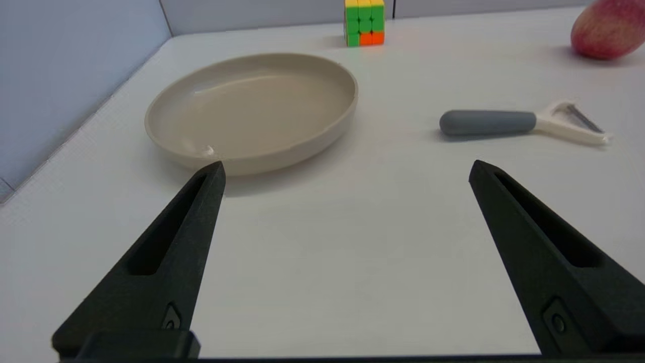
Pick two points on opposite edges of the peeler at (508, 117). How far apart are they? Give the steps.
Real size ≈ 14.3 cm
Edge pixels: (444, 113), (594, 123)
Size in pixels = √((594 − 444)² + (123 − 113)²) = 150 px
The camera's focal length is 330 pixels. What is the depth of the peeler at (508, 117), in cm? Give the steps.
Distance = focal length × real size ÷ size in pixels = 330 × 14.3 ÷ 150 = 31.5 cm
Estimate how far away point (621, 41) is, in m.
0.375
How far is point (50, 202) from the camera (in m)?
0.279
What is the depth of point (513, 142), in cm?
29.5
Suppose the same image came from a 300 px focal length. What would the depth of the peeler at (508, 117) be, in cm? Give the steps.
Distance = focal length × real size ÷ size in pixels = 300 × 14.3 ÷ 150 = 28.6 cm
